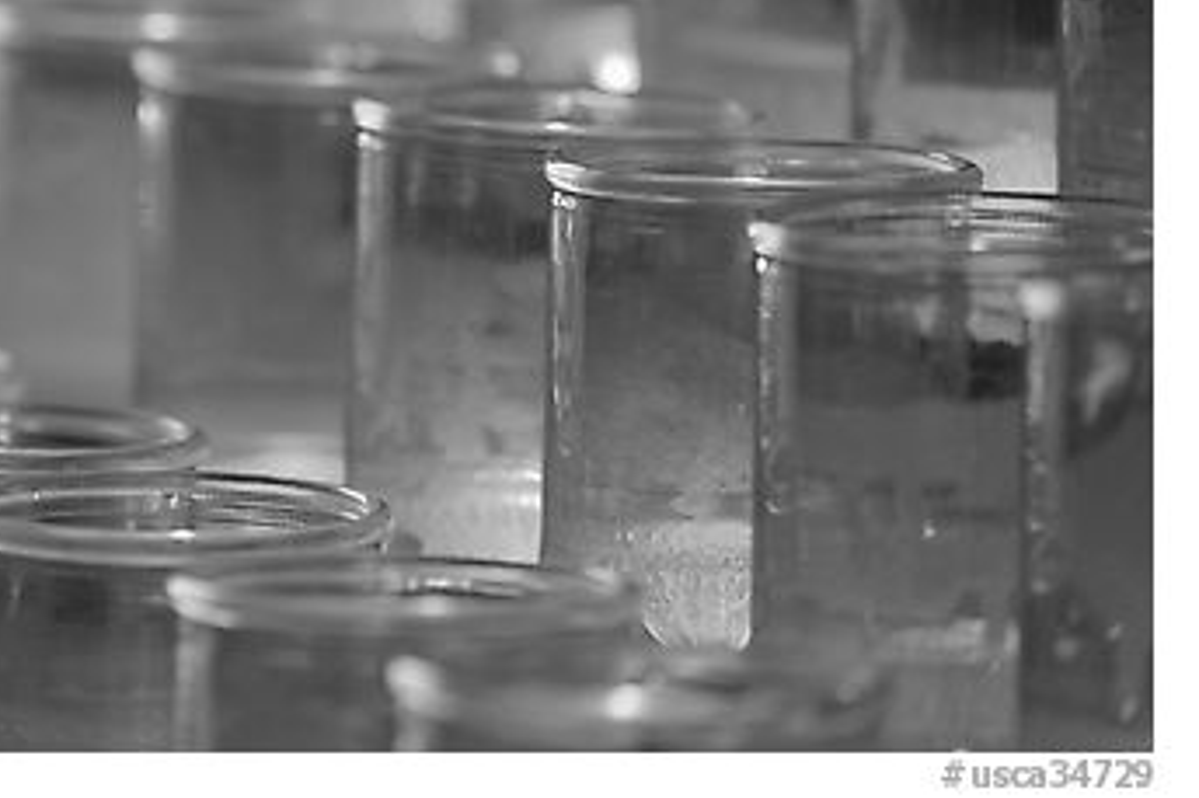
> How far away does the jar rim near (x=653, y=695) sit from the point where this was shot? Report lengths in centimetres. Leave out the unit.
79.8
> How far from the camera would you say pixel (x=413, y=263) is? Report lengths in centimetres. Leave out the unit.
95.5
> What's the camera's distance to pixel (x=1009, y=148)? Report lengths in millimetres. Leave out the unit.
970
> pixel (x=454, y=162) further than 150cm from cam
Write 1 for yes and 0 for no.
0
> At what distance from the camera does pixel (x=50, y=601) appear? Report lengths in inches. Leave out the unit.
34.3
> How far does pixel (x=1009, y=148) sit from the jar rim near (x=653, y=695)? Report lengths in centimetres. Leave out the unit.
19.4
